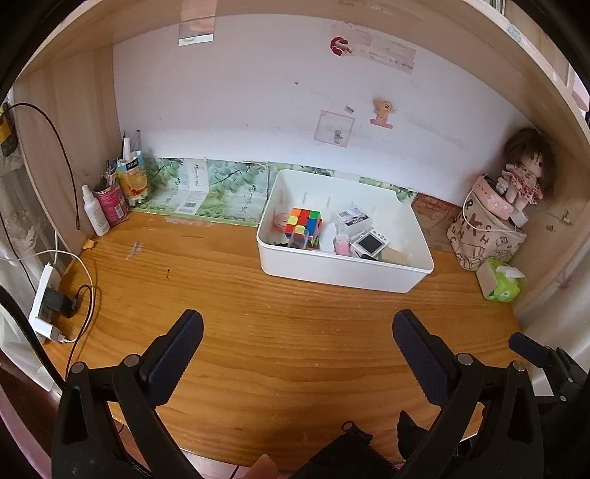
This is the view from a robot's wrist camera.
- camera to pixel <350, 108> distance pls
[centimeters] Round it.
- The estimated depth of pixel <350, 108> from the camera is 38 cm.
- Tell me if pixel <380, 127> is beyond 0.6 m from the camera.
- no
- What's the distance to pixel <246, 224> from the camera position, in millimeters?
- In this image, the depth of pixel <246, 224> is roughly 487 mm.
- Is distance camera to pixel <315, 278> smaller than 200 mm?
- no
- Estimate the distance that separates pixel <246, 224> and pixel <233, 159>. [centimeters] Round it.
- Measured in 3D, the distance from pixel <246, 224> to pixel <233, 159> is 16 cm.
